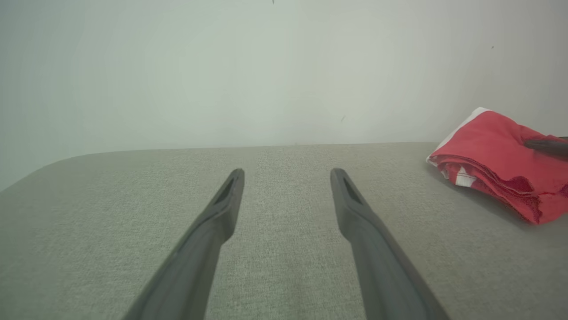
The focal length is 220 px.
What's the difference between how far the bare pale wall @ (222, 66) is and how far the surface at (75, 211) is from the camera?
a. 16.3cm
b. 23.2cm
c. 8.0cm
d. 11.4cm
b. 23.2cm
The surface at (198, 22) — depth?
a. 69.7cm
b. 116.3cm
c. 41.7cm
c. 41.7cm
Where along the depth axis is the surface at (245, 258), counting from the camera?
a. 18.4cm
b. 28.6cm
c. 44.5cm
a. 18.4cm
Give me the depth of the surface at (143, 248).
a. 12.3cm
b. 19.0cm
b. 19.0cm
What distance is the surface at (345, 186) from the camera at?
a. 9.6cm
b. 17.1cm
a. 9.6cm
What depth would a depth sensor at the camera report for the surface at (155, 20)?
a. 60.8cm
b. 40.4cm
b. 40.4cm
